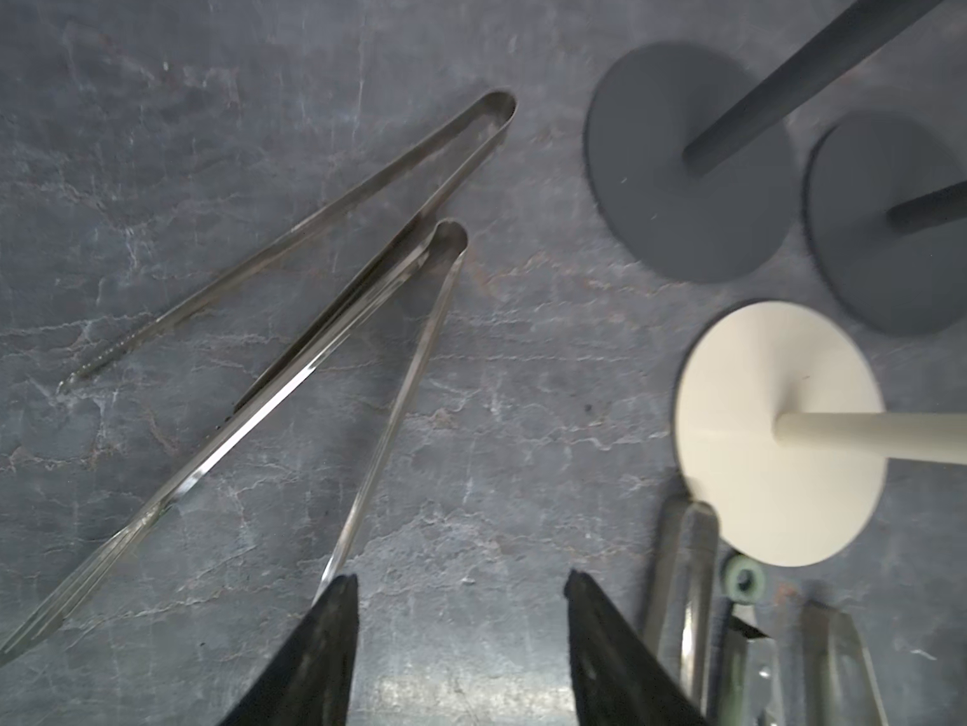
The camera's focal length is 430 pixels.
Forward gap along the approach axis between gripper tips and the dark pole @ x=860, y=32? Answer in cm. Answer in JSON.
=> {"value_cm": 13.1}
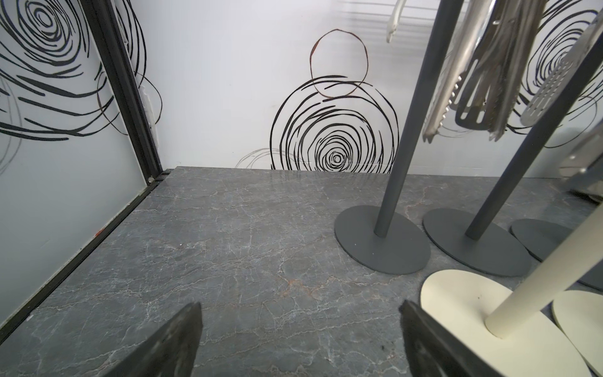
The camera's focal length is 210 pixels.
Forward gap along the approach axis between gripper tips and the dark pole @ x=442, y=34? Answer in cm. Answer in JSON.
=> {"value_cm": 17.1}
